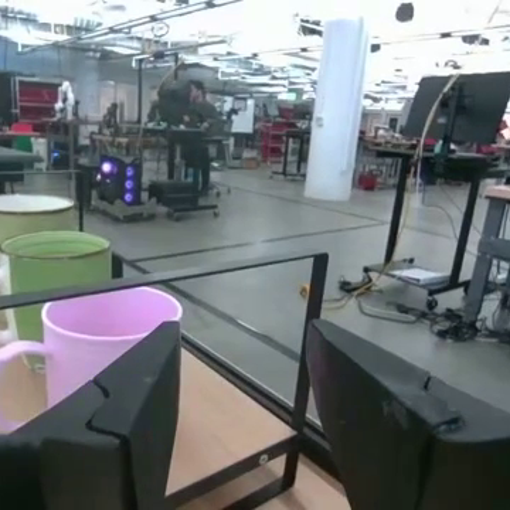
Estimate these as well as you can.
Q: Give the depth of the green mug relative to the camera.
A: The range from the camera to the green mug is 33.8 cm.
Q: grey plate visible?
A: No.
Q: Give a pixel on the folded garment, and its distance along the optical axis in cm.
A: This image doesn't seem to have a folded garment in it.
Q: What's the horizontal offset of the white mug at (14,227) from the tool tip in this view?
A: Lining my fingers up with the white mug at (14,227) takes a sideways move of 18.1 cm left.
